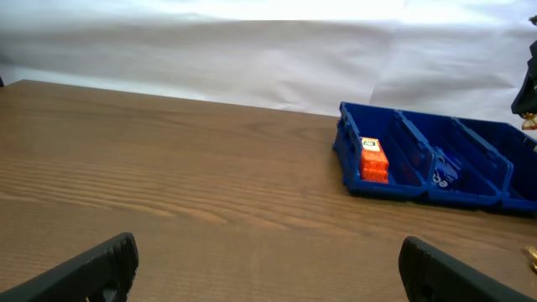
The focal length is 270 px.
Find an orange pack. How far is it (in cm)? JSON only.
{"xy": [373, 160], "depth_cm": 39.4}
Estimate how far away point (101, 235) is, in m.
0.287
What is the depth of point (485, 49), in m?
0.530
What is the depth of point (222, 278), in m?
0.261
